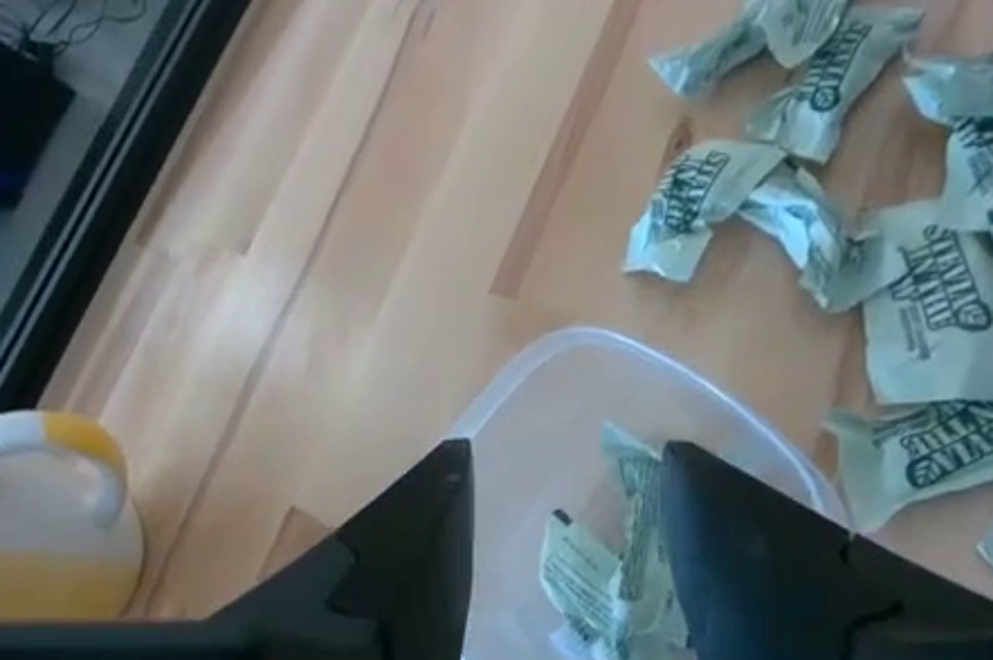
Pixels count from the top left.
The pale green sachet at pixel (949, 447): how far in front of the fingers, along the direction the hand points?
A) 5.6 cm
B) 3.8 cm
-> A
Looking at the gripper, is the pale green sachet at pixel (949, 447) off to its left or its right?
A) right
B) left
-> A
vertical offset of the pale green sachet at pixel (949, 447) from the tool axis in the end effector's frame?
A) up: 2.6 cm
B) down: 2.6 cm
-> B
